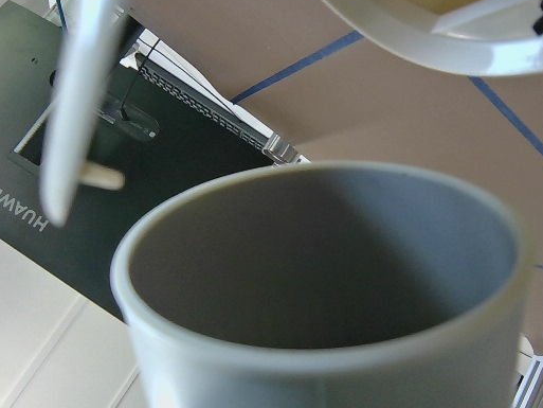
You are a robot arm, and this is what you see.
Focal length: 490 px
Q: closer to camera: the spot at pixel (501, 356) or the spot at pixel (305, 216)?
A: Going with the spot at pixel (501, 356).
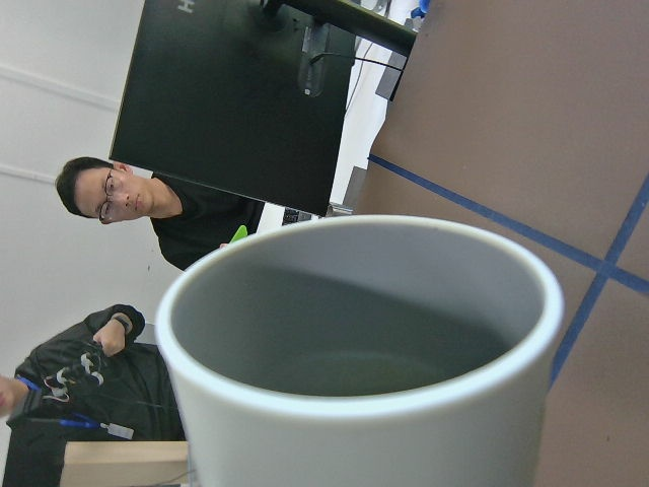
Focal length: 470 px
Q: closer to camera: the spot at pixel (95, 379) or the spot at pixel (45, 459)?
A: Going with the spot at pixel (45, 459).
